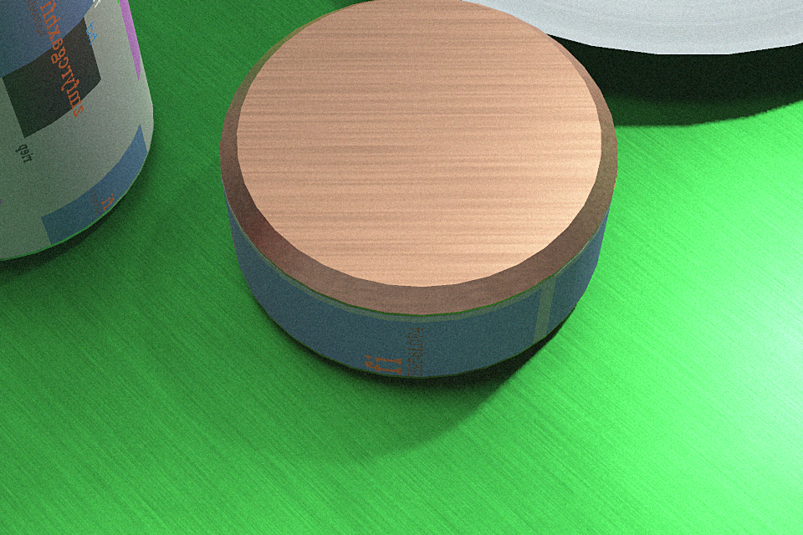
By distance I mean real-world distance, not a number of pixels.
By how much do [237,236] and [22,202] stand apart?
47 mm

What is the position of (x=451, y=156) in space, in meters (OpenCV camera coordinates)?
(0.010, -0.023, 0.291)

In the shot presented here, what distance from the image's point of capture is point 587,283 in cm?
30.7

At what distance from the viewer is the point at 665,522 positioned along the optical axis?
0.935 ft

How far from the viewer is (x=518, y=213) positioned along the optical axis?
11.15 inches

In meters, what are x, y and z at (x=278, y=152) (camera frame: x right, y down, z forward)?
(-0.026, -0.024, 0.291)

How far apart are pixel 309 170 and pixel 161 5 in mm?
96

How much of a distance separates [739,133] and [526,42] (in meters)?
0.065

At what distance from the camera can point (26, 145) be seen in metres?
0.286

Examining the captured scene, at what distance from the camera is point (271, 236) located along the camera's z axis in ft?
0.924

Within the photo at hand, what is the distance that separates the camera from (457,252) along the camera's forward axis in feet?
0.912

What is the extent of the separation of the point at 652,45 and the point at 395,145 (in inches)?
2.99

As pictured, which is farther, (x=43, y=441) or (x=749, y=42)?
(x=749, y=42)

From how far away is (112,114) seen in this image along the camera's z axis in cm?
30.3

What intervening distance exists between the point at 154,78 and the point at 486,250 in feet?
0.372

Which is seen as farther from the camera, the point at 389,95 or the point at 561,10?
the point at 561,10

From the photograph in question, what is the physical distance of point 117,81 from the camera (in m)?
0.300

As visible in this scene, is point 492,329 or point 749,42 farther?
point 749,42

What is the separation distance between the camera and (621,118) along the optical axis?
341mm

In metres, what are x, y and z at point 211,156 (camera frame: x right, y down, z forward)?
(-0.046, -0.027, 0.335)

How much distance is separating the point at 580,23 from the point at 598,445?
104 millimetres
